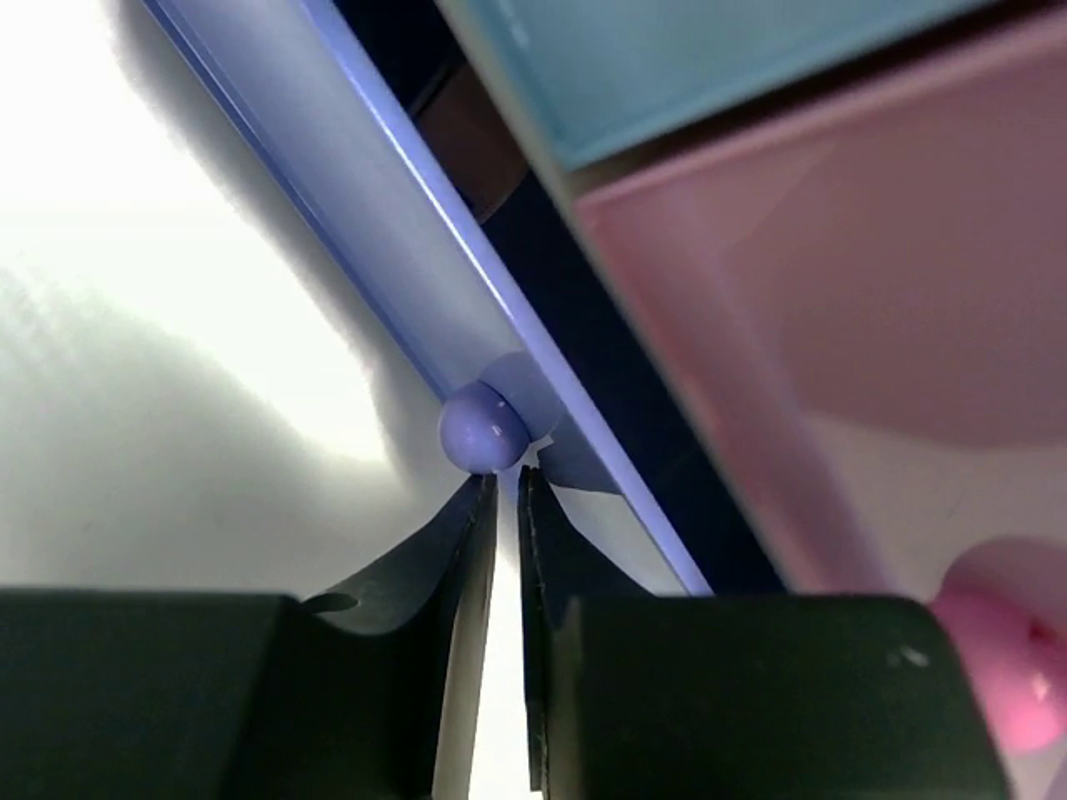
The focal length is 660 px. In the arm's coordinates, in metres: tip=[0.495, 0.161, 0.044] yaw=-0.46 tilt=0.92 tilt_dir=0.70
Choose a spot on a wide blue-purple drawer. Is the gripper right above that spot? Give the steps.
Wide blue-purple drawer: at (375, 234)
Going straight down, the gripper lands at: (506, 482)
Error right in the image ≈ -0.031 m
Error up in the image ≈ 0.052 m
Image right, in the arm's axes = (cos(yaw), sin(yaw)) = (cos(-0.46), sin(-0.46)) = (0.896, -0.444)
Image up, in the arm's axes = (-sin(yaw), cos(yaw)) = (0.444, 0.896)
Move = error right × image right + error up × image up = -0.031 × (0.896, -0.444) + 0.052 × (0.444, 0.896) = (-0.005, 0.060) m
Target = tip + move = (0.495, 0.161) + (-0.005, 0.060) = (0.490, 0.221) m
Length of the move = √((-0.005)² + 0.060²) = 0.060 m
Lined up (within 0.02 m)? 0.060 ≥ 0.02, so no
